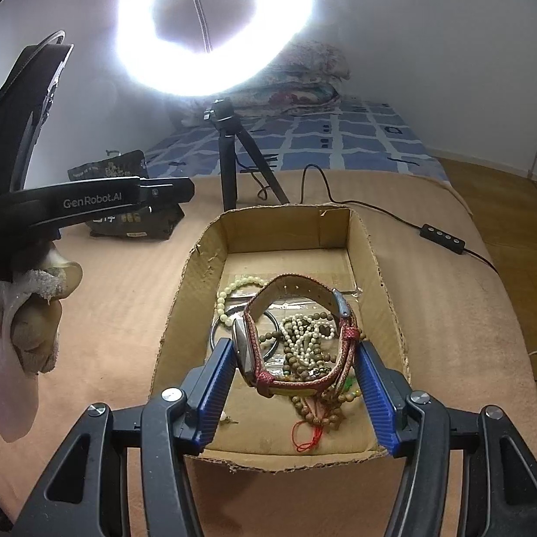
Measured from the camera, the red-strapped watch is 134 millimeters away.
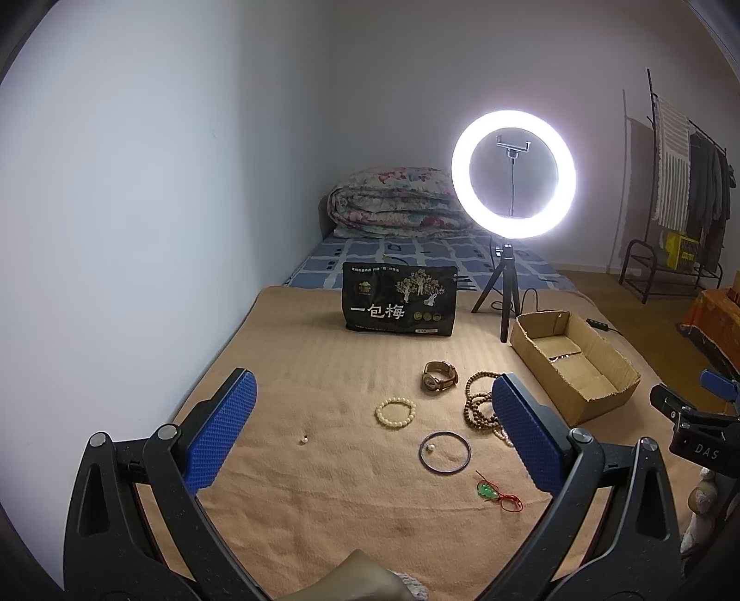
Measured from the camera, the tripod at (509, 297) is 566 millimeters away.
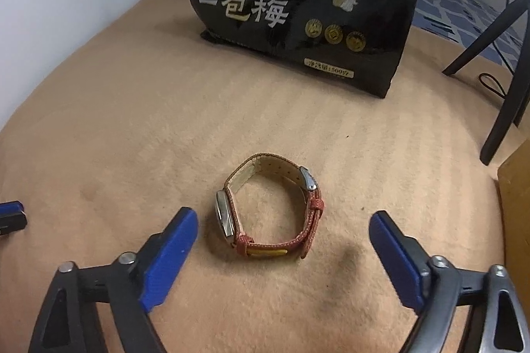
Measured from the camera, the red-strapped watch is 146 millimeters away.
